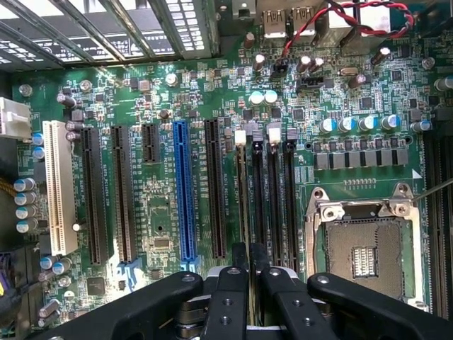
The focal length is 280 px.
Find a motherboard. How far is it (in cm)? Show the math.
Location: (186, 159)
Edges: (36, 184), (425, 170)
Size in pixels = sqrt((425 - 36)^2 + (184 - 170)^2) = 389 px
Real size ≈ 26.5 cm
Depth = focal length * real size / size in pixels = 280 * 26.5 / 389 = 19.1 cm
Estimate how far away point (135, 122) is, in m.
0.190
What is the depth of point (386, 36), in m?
0.159
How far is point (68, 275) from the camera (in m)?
0.192
